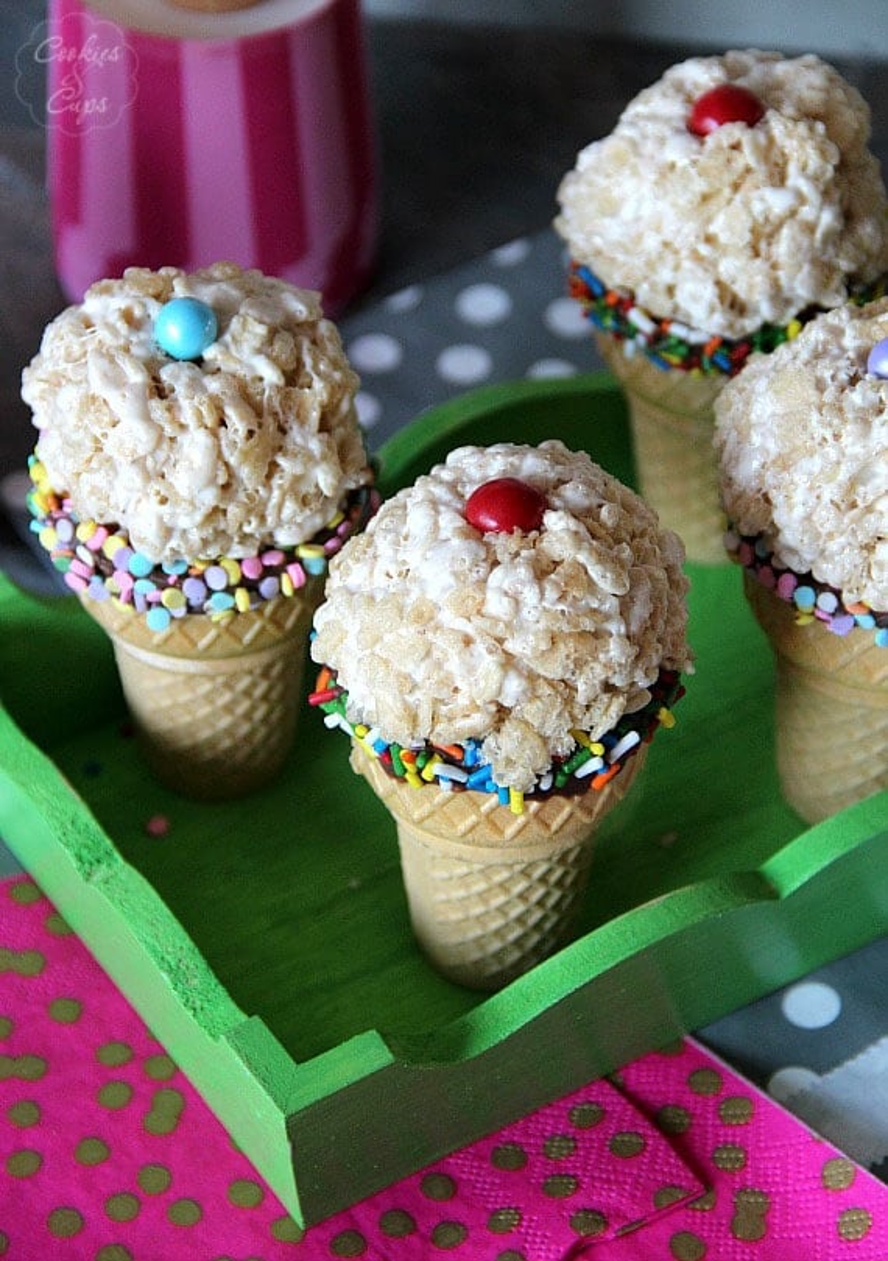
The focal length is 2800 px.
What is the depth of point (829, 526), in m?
0.592
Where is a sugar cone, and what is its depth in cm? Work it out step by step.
Pixel: (493, 870)
Opposite edges: (402, 870), (586, 873)
Size in pixels = √((586 − 402)² + (873 − 870)²) = 184 px
True size ≈ 4.0 cm
Distance = focal length × true size ÷ size in pixels = 2800 × 4.0 ÷ 184 = 60.9 cm
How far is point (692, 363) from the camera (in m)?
0.664
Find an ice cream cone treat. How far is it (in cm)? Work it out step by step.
Pixel: (502, 685)
Opposite edges: (474, 984), (525, 446)
Size in pixels = √((525 − 474)² + (984 − 446)²) = 540 px
True size ≈ 10.9 cm
Distance = focal length × true size ÷ size in pixels = 2800 × 10.9 ÷ 540 = 56.5 cm
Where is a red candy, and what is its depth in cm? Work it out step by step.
Pixel: (505, 507)
Opposite edges: (466, 507), (544, 507)
Size in pixels = 544 − 466 = 78 px
True size ≈ 1.6 cm
Distance = focal length × true size ÷ size in pixels = 2800 × 1.6 ÷ 78 = 57.4 cm
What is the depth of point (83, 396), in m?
0.589
